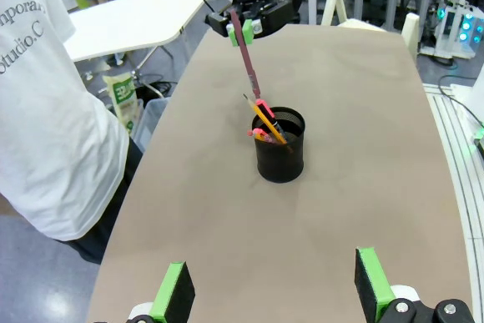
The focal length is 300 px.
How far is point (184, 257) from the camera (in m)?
0.451
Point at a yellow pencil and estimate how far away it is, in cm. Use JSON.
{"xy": [279, 137], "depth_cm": 45.1}
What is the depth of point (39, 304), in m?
1.302
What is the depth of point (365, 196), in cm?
49.1
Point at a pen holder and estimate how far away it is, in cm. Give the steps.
Location: (280, 164)
Edges: (255, 143), (302, 145)
Size in the image = √((302 - 255)² + (145 - 143)²) = 47 px
Physical size ≈ 7.2 cm
Distance from the camera = focal length · physical size / size in the image = 300 · 7.2 / 47 = 46.0 cm
